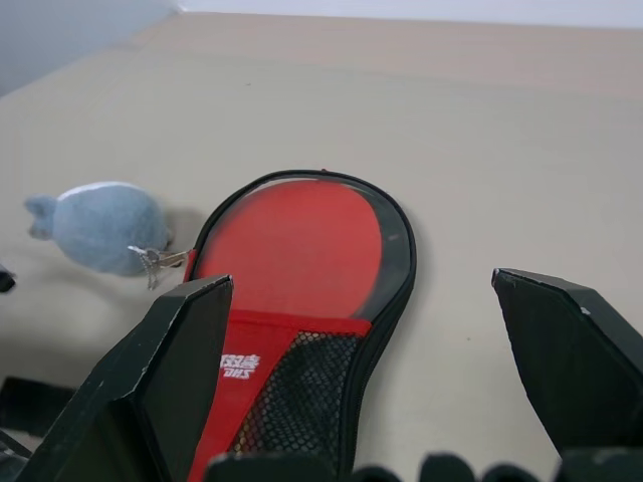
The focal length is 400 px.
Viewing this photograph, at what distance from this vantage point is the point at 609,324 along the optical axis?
68 millimetres

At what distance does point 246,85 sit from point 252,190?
221 millimetres

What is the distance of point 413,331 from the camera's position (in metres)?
0.26

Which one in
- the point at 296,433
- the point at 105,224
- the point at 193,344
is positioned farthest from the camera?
the point at 105,224

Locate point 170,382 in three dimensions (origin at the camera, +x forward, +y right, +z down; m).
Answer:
(0.066, -0.025, 0.024)

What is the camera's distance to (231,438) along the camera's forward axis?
0.673 ft

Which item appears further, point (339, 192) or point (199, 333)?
point (339, 192)

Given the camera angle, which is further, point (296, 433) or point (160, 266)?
point (160, 266)

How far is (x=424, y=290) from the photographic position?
0.924ft

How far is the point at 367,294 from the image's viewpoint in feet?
0.86

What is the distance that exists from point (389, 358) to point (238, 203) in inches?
7.06

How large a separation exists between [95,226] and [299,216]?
5.93 inches

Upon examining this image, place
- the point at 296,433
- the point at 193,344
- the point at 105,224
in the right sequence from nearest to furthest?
the point at 193,344
the point at 296,433
the point at 105,224

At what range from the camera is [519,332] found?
0.09 m

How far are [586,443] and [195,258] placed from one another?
0.27m

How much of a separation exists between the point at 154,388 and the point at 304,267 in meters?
0.23

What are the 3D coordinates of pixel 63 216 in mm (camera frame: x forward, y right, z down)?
(282, -182, -18)

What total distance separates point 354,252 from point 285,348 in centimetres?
9.1

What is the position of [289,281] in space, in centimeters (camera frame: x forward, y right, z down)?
(28.2, -1.9, 2.9)

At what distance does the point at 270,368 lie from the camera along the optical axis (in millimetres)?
228

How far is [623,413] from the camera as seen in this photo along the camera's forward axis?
0.06m

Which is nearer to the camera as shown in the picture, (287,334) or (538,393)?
(538,393)

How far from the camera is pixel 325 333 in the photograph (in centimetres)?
23.8
